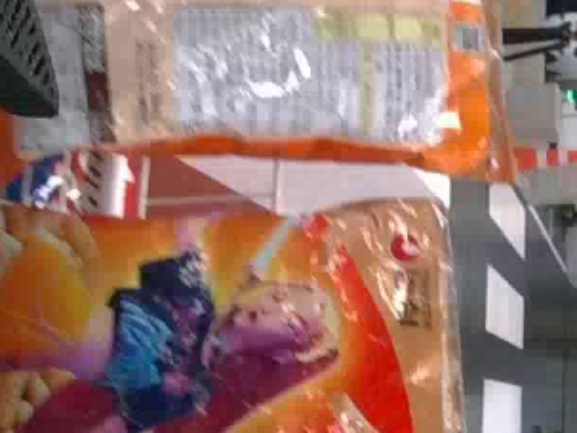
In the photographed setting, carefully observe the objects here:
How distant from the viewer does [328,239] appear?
0.311 meters

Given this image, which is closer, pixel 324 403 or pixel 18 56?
pixel 18 56

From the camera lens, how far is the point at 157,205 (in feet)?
1.361

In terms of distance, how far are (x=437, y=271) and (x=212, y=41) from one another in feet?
0.424

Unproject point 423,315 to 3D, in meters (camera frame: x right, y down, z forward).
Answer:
(0.055, 0.041, 0.301)

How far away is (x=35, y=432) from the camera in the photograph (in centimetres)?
29.1

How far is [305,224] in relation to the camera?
31.3 centimetres

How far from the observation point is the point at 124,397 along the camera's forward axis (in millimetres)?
291

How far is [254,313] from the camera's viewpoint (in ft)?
0.976

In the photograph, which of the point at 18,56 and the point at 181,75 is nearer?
the point at 18,56

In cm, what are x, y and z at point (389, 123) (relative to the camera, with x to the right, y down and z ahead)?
(4.3, -3.9, 31.9)

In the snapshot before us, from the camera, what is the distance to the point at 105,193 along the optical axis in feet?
1.339

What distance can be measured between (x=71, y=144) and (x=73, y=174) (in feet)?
0.321

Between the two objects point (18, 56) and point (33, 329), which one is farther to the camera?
point (33, 329)

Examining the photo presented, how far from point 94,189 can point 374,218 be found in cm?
16.3

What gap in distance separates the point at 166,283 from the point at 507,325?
6.464 meters

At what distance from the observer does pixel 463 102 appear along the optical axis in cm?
32.7

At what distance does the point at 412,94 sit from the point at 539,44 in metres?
2.029

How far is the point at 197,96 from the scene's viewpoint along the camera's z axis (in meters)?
0.307

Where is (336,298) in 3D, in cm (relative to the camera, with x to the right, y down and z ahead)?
(1.9, 3.3, 29.9)

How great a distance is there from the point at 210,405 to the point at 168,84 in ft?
0.413
